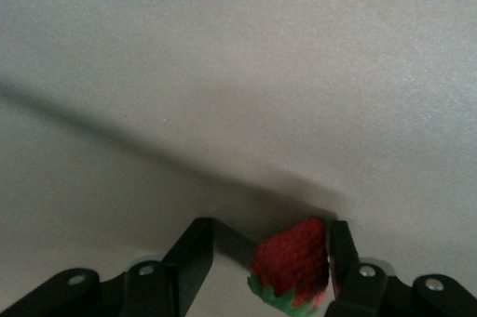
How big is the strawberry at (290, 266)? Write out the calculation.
True size ~ 3.3 cm
Opposite edges: (282, 310), (299, 223)
Size in the image = sqrt((299 - 282)**2 + (310 - 223)**2) = 89 px
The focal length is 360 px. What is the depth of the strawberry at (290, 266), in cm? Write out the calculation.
Depth = focal length * true size / size in the image = 360 * 3.3 / 89 = 13.3 cm
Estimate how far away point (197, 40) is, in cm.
13.3
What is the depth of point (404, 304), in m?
0.106
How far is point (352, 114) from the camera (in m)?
0.144
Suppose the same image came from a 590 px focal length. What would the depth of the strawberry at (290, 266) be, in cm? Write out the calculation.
Depth = focal length * true size / size in the image = 590 * 3.3 / 89 = 21.9 cm
